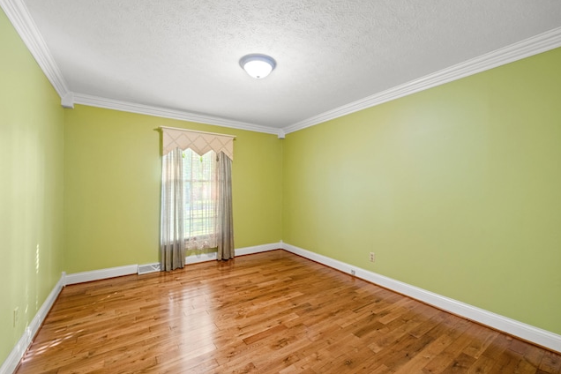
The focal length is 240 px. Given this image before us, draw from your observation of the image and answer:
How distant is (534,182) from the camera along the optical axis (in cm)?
208

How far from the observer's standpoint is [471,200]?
245cm

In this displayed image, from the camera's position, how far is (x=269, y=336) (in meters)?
2.18

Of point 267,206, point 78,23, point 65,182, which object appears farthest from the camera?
point 267,206

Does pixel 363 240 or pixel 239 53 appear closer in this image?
pixel 239 53

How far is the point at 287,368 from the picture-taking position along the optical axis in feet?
5.89

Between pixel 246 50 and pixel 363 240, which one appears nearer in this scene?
pixel 246 50

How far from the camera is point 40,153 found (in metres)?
2.34

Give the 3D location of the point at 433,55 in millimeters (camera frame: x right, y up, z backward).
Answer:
(1468, 1266, -2306)

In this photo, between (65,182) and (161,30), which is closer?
(161,30)

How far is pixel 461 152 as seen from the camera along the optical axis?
2.52 metres

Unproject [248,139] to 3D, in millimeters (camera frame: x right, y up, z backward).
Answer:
(-643, 948, -4832)

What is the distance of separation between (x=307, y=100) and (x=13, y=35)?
291 centimetres

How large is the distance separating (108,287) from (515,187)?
4.73 m

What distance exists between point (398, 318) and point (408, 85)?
264 cm

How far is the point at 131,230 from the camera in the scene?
3710 millimetres

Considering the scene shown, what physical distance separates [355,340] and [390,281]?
128 cm

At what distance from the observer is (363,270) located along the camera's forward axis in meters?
3.48

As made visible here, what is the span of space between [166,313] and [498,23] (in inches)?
156

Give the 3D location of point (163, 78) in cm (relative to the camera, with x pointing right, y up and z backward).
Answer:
(-136, 126, -282)

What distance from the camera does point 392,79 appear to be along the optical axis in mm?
2828

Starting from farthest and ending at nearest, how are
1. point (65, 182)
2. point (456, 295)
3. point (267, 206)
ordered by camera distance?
point (267, 206) → point (65, 182) → point (456, 295)

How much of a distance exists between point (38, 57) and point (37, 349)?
8.26 feet
